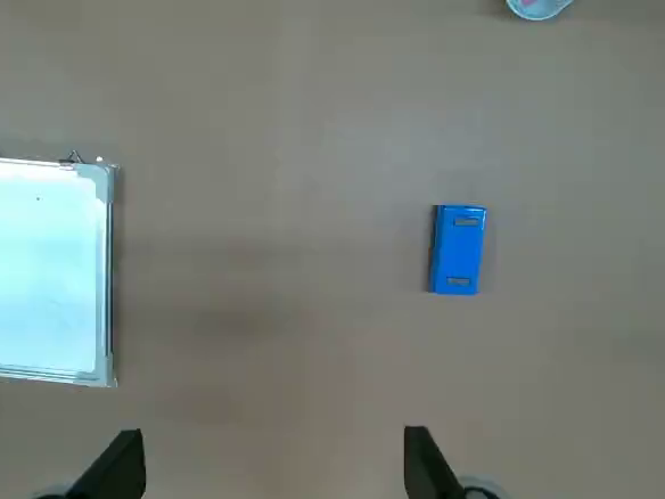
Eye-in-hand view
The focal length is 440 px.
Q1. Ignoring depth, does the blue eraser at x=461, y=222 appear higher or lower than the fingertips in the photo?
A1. In the photo, the blue eraser at x=461, y=222 appears higher than the fingertips.

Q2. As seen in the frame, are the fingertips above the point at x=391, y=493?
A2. Yes.

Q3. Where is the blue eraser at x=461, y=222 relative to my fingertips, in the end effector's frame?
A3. The fingertips will meet the blue eraser at x=461, y=222 after a gripper-frame move of 19.7 centimeters to the right, 7.4 centimeters up and 38.0 centimeters forward.

